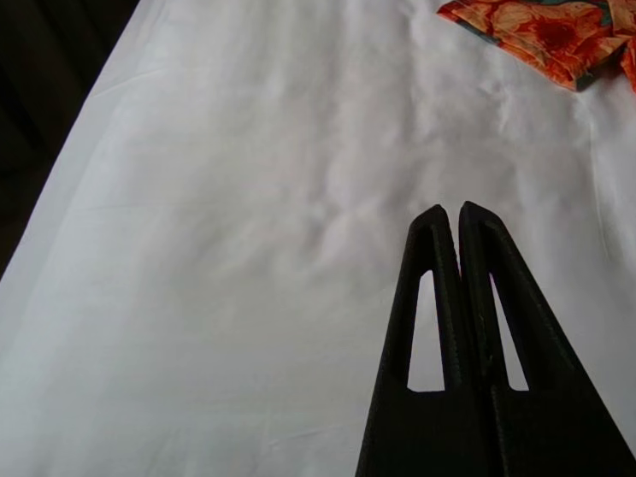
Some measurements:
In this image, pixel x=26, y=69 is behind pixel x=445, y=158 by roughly 77.5 centimeters.
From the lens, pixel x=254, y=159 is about 39.6 centimeters away.
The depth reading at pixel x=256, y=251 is 34.8 centimeters.
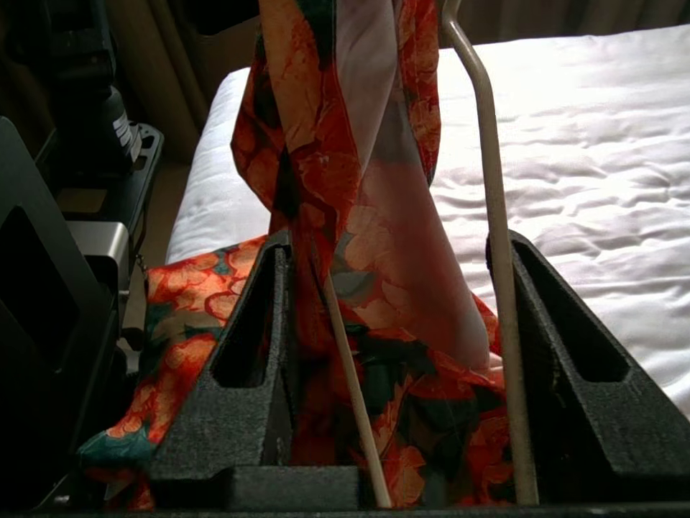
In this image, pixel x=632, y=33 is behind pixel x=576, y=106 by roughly 14.6 centimeters.
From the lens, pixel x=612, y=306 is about 43.7 centimeters away.
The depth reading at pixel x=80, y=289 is 43.3 centimeters.
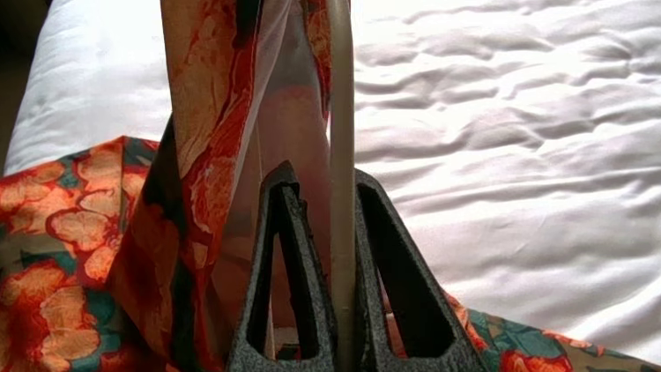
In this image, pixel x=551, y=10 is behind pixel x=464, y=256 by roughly 21.2 centimeters.
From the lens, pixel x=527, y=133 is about 51.2 centimeters away.
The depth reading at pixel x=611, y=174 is 48.0 centimeters.
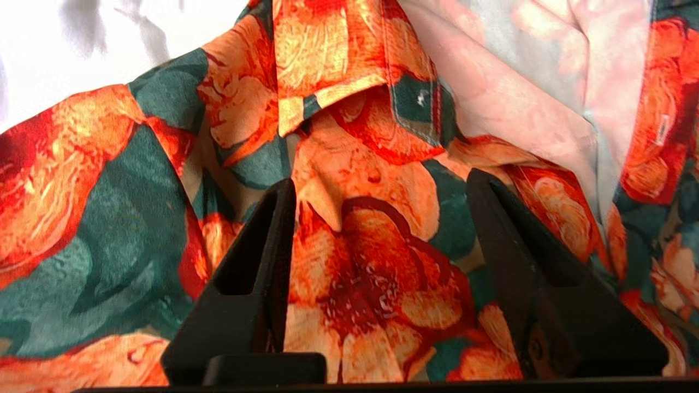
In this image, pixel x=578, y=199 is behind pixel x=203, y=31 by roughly 3.6 centimeters.
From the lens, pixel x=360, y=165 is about 18.2 centimeters away.
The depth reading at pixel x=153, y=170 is 13.9 centimeters.
